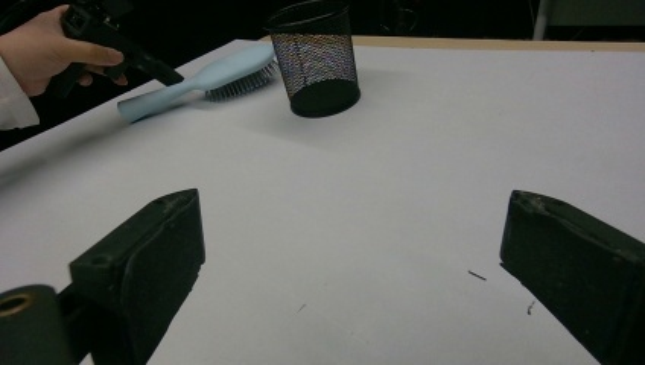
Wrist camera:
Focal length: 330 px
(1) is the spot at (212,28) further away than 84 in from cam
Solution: no
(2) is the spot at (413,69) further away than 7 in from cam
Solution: yes
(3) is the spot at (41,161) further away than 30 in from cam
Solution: no
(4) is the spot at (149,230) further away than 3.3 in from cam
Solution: no
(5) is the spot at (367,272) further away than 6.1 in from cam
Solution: yes
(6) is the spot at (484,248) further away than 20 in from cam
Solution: no
